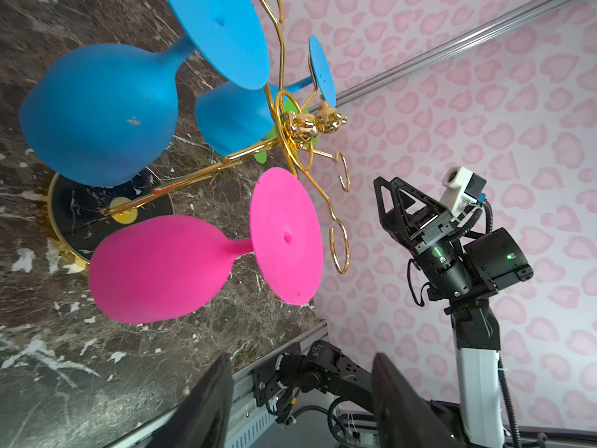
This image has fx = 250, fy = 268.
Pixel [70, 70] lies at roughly 6 inches from the camera.
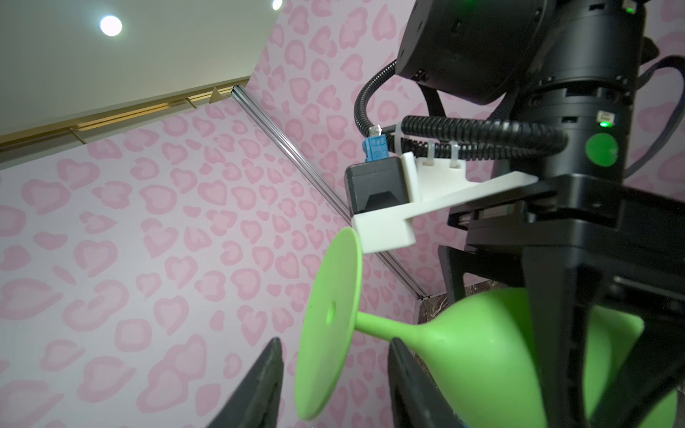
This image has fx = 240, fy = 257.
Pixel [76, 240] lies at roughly 17 inches from the camera.
